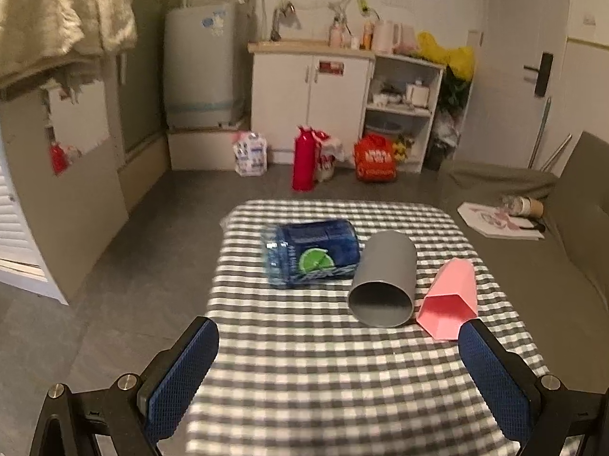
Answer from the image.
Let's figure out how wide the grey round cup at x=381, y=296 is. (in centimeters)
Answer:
approximately 6.7 cm
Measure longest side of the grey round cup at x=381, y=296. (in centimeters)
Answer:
approximately 11.3 cm
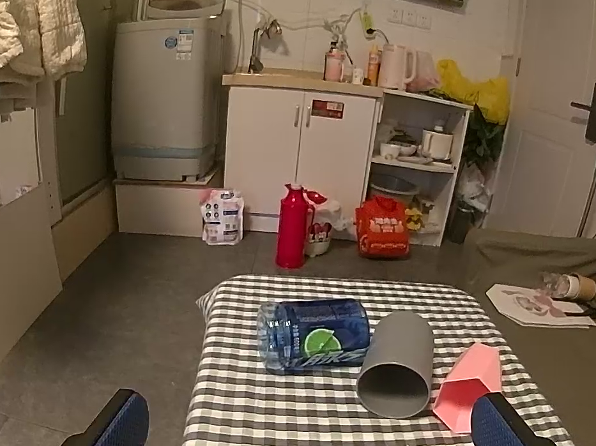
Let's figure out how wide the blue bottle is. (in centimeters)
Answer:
approximately 7.1 cm
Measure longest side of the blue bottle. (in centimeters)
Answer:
approximately 11.5 cm
